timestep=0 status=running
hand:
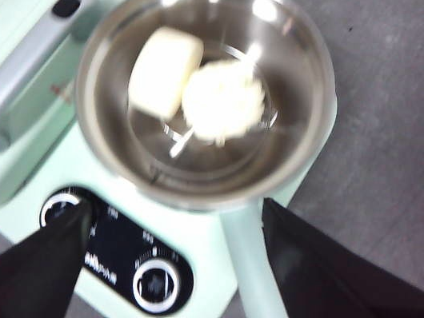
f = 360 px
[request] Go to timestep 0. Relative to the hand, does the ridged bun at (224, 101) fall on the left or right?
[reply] right
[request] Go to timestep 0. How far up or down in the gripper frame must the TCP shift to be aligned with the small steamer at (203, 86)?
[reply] up 12 millimetres
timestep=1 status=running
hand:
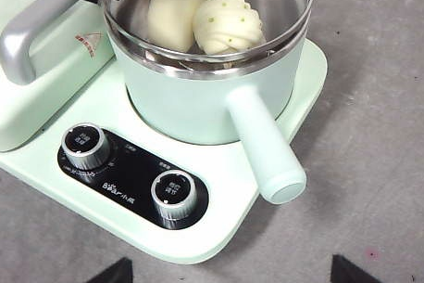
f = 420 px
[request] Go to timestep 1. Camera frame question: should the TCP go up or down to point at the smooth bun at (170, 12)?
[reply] up
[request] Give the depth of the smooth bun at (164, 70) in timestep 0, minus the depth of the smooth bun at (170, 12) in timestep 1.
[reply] -98 millimetres
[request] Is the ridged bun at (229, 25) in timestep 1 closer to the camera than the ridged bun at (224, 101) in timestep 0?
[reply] no
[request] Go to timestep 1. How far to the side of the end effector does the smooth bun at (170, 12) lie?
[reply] left 47 millimetres
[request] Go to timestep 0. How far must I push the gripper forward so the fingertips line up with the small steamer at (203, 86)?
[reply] 118 millimetres
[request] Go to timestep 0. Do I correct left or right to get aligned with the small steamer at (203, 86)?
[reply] right
